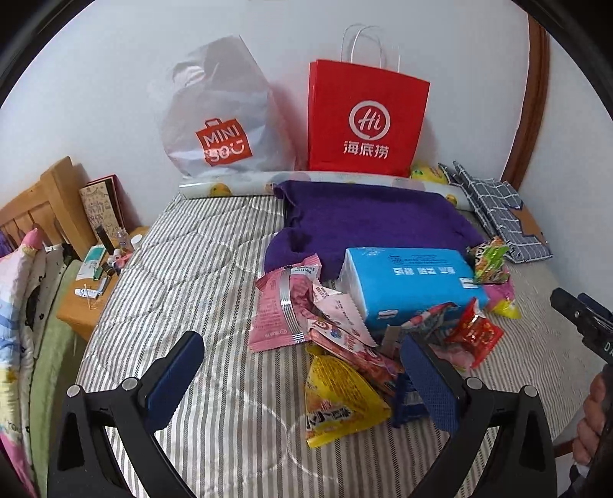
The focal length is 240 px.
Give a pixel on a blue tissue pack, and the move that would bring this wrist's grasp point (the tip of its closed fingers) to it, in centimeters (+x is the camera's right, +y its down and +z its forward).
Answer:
(410, 282), offset (10.1, -2.0, 7.3)

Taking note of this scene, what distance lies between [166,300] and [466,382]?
0.289 metres

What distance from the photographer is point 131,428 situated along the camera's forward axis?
41 millimetres

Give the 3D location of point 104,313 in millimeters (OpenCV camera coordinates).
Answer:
(-259, 61, 221)

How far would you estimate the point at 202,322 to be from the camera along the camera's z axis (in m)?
0.231

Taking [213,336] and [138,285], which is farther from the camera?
[138,285]

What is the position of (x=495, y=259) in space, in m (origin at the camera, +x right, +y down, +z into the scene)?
(0.209, -0.007, 0.191)

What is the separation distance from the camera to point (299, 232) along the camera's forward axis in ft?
1.031

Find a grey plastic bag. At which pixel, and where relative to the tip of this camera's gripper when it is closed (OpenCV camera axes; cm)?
(222, 115), offset (-13.6, -29.2, 19.5)

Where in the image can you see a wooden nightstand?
[92, 303]

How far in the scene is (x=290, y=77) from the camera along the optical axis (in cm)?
39.1

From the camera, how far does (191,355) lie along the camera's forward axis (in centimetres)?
9.1

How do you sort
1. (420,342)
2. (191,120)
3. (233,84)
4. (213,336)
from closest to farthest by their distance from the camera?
(420,342) < (213,336) < (233,84) < (191,120)

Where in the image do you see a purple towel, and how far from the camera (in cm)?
(368, 222), 37.5 cm

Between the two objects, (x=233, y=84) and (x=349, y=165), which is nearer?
(x=233, y=84)

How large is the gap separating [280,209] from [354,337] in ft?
0.916

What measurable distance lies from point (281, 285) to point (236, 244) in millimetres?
149

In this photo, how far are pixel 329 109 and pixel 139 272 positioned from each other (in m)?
0.424

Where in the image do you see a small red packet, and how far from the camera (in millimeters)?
[475, 333], 183 millimeters

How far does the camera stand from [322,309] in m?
0.201

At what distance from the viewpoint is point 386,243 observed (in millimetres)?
338

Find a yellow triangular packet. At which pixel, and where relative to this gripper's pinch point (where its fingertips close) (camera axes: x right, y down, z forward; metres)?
(339, 400), offset (0.026, 0.058, 0.012)

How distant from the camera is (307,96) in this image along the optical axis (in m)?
0.427
